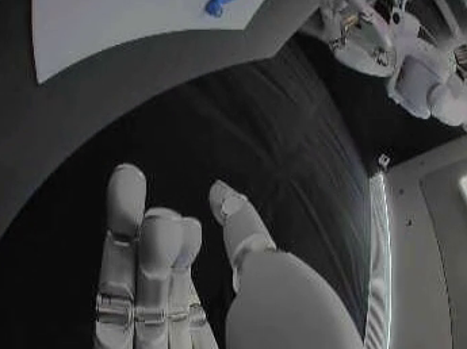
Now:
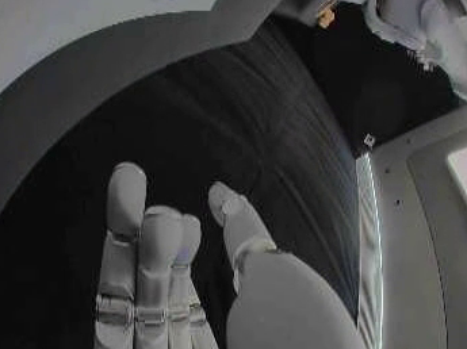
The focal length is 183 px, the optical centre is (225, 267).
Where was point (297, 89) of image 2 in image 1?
[314, 105]
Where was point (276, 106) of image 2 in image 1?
[294, 120]
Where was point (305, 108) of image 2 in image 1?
[321, 124]
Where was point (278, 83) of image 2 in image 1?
[296, 98]
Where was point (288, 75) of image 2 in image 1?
[307, 90]
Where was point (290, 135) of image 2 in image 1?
[306, 150]
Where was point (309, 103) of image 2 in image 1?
[325, 119]
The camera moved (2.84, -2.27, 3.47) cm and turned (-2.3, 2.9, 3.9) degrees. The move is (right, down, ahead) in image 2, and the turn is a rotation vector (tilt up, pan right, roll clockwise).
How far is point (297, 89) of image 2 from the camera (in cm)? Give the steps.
In image 1: (314, 105)
Lens distortion: too large to triangulate
Depth ≈ 143.9 cm
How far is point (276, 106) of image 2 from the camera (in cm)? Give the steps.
In image 1: (294, 120)
Lens distortion: too large to triangulate
Depth ≈ 111.2 cm
